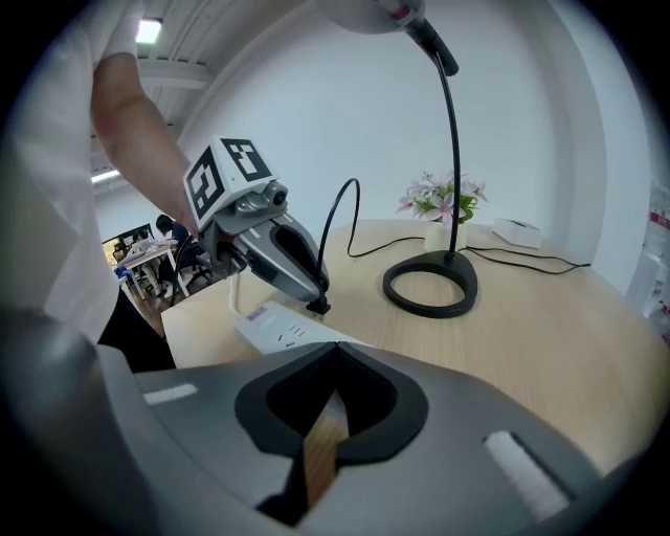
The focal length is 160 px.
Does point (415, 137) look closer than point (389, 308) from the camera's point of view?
No

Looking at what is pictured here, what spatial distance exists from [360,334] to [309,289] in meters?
0.07

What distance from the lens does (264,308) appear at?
0.17 metres

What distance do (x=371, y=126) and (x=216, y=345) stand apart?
1.02m

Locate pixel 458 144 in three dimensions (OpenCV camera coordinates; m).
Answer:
(0.210, -0.210, 0.191)

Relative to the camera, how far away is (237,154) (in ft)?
0.42

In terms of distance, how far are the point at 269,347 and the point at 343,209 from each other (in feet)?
3.04

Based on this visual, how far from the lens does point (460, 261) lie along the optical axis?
9.85 inches

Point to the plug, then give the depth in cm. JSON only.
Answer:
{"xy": [317, 306], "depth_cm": 17.7}

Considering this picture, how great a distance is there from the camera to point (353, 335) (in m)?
0.16

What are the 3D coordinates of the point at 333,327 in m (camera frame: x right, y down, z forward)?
(-0.003, 0.071, 0.178)

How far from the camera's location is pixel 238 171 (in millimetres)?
125

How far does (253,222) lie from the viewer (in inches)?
5.91

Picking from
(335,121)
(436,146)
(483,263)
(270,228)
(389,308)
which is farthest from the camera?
(335,121)

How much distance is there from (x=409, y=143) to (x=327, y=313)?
86.2 cm

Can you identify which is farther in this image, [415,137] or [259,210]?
[415,137]

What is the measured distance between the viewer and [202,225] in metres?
0.13

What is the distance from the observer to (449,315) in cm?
15.9
